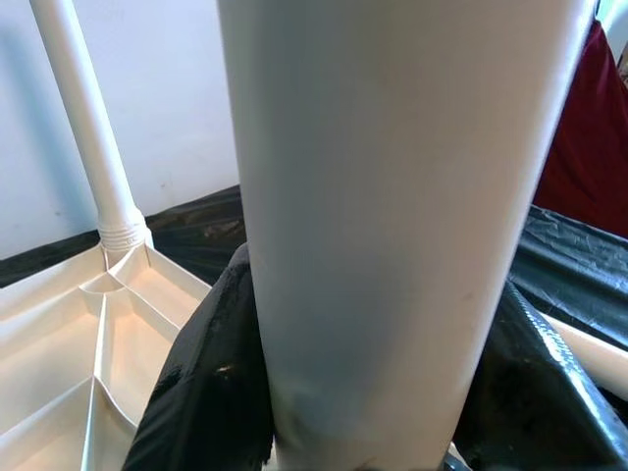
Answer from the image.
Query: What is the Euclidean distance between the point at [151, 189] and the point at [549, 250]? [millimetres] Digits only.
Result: 561
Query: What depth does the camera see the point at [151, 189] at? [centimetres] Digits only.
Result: 56.3
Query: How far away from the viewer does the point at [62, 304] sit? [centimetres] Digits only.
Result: 37.4
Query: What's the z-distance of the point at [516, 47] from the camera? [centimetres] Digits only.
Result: 4.3
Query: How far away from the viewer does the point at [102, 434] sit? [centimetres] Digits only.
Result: 27.0
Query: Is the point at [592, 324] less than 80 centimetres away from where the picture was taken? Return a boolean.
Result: true
